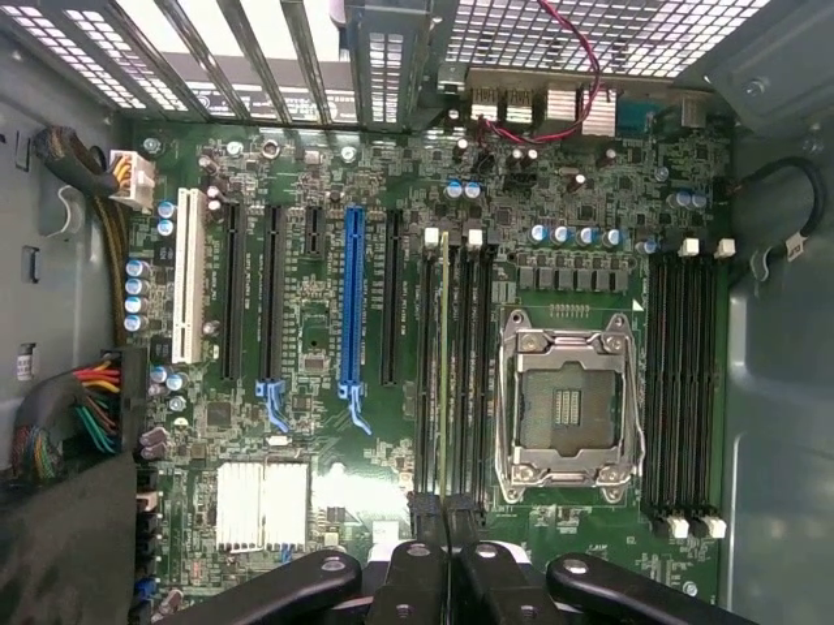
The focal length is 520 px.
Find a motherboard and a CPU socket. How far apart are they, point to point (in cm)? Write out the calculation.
Motherboard: pixel (381, 319), depth ≈ 27.2 cm
CPU socket: pixel (568, 430), depth ≈ 27.6 cm
Offset across the image ≈ 11.7 cm
Depth offset = 27.6 - 27.2 = 0.4 cm
Distance = sqrt(offset across the image^2 + depth offset^2) = sqrt(11.7^2 + 0.4^2) = 11.7 cm
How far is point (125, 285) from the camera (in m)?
0.25
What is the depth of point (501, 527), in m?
0.28
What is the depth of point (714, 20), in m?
0.20
